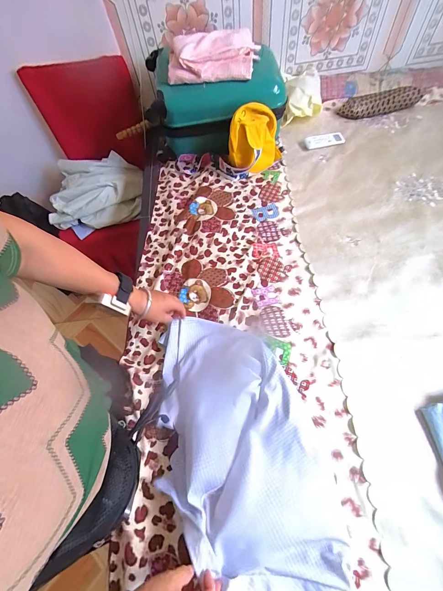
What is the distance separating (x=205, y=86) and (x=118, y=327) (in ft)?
3.773

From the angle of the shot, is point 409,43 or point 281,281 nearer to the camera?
point 281,281

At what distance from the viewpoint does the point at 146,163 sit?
1.142 m

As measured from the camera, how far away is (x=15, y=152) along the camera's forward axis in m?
1.146

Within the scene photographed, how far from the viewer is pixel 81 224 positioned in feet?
3.520

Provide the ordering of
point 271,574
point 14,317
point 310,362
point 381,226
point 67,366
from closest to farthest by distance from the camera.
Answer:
point 14,317
point 67,366
point 271,574
point 310,362
point 381,226

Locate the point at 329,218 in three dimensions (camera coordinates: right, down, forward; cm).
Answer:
(31.7, -22.7, 77.5)

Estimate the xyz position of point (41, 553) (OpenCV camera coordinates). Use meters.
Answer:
(-0.140, 0.201, 0.206)

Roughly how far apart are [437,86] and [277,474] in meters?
1.445

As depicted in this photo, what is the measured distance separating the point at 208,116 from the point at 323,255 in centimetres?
54.6

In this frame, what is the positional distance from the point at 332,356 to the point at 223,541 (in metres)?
0.381

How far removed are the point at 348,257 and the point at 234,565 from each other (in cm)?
67.1

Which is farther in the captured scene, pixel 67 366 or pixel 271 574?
pixel 271 574

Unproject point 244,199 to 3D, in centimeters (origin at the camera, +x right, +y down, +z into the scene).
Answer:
(7.2, -30.0, 82.5)

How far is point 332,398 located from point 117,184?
1.035m

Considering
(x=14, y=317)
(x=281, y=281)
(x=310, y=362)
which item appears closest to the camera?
(x=14, y=317)

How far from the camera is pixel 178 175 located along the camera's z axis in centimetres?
90.2

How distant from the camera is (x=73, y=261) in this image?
15.89 inches

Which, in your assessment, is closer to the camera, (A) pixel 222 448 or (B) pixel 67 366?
(B) pixel 67 366

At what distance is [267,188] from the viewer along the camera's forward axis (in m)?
0.831

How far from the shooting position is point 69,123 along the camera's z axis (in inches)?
42.62

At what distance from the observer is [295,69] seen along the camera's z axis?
3.403 feet

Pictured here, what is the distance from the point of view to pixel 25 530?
19.3 cm
